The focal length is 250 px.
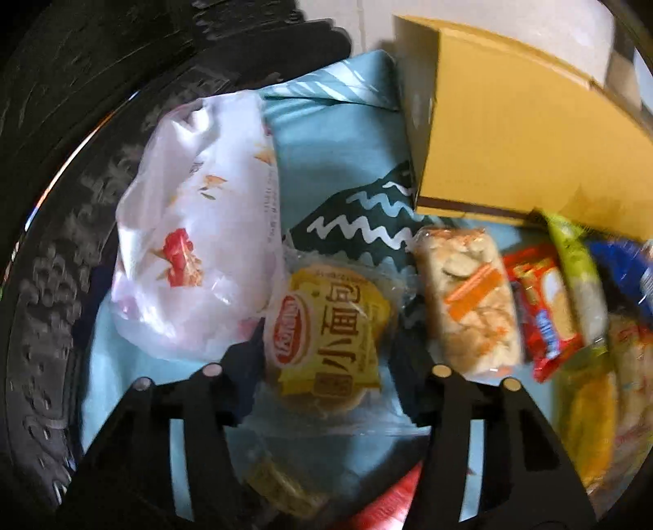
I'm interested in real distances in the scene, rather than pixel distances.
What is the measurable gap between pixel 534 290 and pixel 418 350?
89 mm

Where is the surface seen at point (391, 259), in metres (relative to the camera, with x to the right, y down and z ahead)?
(0.040, -0.001, 0.149)

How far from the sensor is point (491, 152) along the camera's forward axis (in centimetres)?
10.3

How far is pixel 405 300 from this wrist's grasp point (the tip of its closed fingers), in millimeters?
47

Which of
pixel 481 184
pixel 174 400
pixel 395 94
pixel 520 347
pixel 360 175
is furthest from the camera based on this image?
pixel 395 94

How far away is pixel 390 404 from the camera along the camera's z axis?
0.105 meters

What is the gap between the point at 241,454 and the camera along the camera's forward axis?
0.099 metres

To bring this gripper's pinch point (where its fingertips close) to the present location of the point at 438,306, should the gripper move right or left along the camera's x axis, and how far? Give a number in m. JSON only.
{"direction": "right", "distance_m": 0.053}

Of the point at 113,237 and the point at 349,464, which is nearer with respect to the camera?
the point at 349,464

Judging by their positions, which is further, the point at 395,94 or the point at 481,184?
the point at 395,94

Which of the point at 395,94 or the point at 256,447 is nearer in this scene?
the point at 256,447

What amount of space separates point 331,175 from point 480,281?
0.441 ft

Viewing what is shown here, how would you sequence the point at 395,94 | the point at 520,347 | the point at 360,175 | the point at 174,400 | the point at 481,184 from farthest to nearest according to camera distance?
the point at 395,94
the point at 360,175
the point at 481,184
the point at 520,347
the point at 174,400

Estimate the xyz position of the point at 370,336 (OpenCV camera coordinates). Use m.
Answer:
(0.017, 0.029, 0.092)

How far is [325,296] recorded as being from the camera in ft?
0.325

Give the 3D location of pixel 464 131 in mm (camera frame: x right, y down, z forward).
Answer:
(69, -63, 98)

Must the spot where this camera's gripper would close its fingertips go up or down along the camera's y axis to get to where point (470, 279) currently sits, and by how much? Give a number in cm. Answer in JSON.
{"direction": "up", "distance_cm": 2.5}

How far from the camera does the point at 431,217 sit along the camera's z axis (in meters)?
0.157

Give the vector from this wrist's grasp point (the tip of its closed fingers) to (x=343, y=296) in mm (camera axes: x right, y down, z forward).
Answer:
(7, -20, -31)

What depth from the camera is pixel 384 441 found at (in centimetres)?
10.2

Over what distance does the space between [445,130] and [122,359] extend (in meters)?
0.225

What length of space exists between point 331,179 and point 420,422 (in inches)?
6.74

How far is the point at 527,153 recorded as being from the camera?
0.093 m

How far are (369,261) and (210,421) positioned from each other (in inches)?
4.71

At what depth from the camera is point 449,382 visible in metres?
0.067

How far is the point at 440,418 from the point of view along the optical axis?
0.054 metres

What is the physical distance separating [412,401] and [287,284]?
0.068 m
